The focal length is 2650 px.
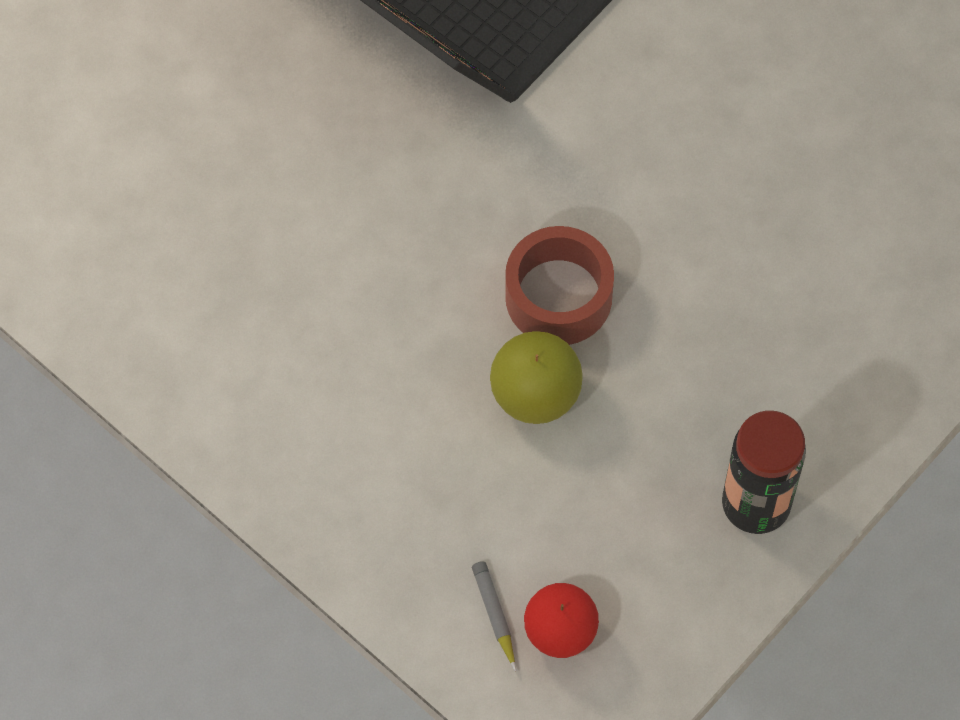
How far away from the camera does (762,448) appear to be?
2.25 metres

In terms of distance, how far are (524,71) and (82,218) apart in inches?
17.51

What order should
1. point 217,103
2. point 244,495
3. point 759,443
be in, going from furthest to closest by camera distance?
1. point 217,103
2. point 244,495
3. point 759,443

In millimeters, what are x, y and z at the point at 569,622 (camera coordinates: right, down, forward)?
(77, 225, 2279)

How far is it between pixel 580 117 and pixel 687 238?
0.535 ft

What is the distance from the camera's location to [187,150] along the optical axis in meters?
2.54

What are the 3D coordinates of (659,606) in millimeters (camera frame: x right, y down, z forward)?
(159, 218, 2345)

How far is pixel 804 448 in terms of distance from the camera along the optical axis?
2246mm

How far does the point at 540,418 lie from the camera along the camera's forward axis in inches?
93.48

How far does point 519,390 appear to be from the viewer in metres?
2.36

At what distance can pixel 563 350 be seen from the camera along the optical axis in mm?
2371

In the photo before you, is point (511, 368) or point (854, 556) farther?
point (854, 556)

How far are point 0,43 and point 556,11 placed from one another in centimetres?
54.2

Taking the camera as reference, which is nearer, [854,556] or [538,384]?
[538,384]

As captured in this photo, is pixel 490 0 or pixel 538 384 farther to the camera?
pixel 490 0

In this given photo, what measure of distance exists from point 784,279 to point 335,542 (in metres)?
0.49

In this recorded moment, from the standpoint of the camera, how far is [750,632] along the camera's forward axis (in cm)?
233.5

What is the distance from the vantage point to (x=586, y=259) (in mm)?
2460

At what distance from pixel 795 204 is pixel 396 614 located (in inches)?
21.65

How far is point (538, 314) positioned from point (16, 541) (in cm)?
104.7

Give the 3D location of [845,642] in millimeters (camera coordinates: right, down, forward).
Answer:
(434, 336, 3154)

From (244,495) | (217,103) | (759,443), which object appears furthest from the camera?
(217,103)

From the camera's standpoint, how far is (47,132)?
8.349ft
